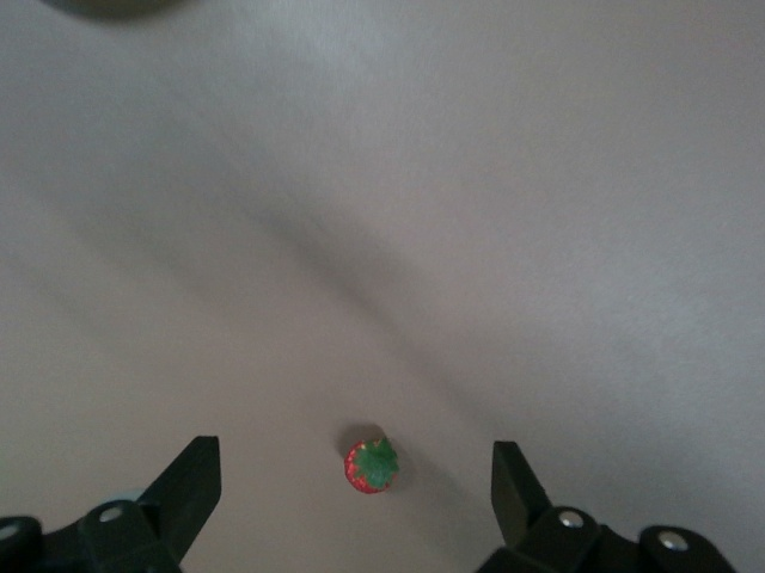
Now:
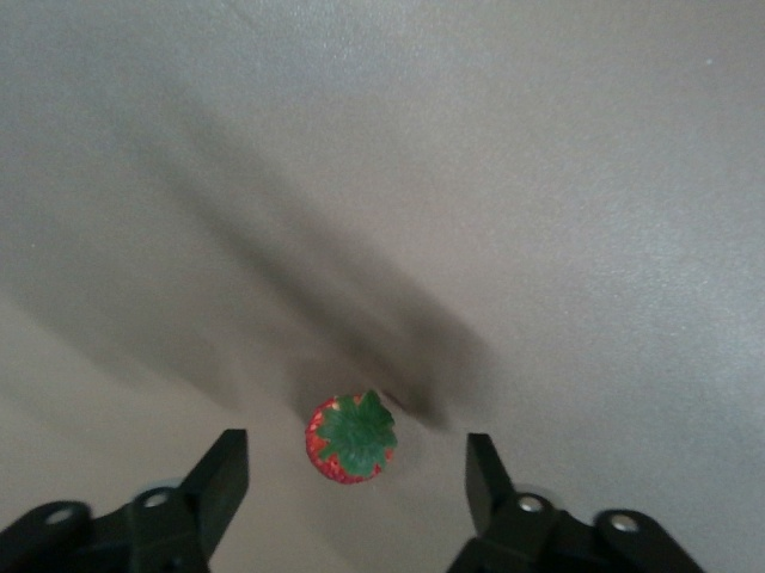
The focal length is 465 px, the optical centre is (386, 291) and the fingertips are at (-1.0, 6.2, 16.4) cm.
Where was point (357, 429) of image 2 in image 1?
[376, 461]
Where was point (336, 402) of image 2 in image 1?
[363, 444]
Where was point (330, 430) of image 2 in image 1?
[360, 460]
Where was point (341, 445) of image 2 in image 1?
[366, 469]
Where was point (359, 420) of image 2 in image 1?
[377, 455]
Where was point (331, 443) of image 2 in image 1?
[361, 468]
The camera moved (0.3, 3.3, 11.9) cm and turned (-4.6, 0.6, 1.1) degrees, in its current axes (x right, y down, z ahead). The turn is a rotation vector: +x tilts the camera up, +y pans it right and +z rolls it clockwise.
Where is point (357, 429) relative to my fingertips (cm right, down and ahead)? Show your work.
In image 1: (376, 461)
Lens distortion: small
Corrected for the turn = (376, 461) rotated by (4.6, -0.6, -1.1) degrees = (374, 420)
Parallax in x = 374 - 357 = 17 px
Pixels from centre = 374 - 386 = -12 px
Depth = (focal length × move right - pixels from centre × move ahead) / parallax = (465 × 0.3 - (-12) × 11.9) / 17 = (139.5 - (-142.8)) / 17 = 282.3 / 17 = 16.6 cm
Right of the camera = (x - centre x) × depth / focal length = (357 - 386) × 16.6 / 465 = -1.0 cm
Down from the camera = (y - centre y) × depth / focal length = (429 - 291) × 16.6 / 465 = 4.9 cm
Offset = (right, down, depth) - fingertips = (-1.0, 4.9, 16.6) - (-1.0, 6.2, 16.4) = (0.0, -1.3, 0.2) cm
Between the fingers? maybe
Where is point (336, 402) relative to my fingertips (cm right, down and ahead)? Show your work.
In image 1: (363, 444)
Lens distortion: small
Corrected for the turn = (363, 444) rotated by (4.6, -0.6, -1.1) degrees = (361, 404)
Parallax in x = 361 - 336 = 25 px
Pixels from centre = 361 - 386 = -25 px
Depth = (focal length × move right - pixels from centre × move ahead) / parallax = (465 × 0.3 - (-25) × 11.9) / 25 = (139.5 - (-297.5)) / 25 = 437 / 25 = 17.5 cm
Right of the camera = (x - centre x) × depth / focal length = (336 - 386) × 17.5 / 465 = -1.9 cm
Down from the camera = (y - centre y) × depth / focal length = (402 - 291) × 17.5 / 465 = 4.2 cm
Offset = (right, down, depth) - fingertips = (-1.9, 4.2, 17.5) - (-1.0, 6.2, 16.4) = (-0.9, -2.0, 1.1) cm
Between the fingers? no
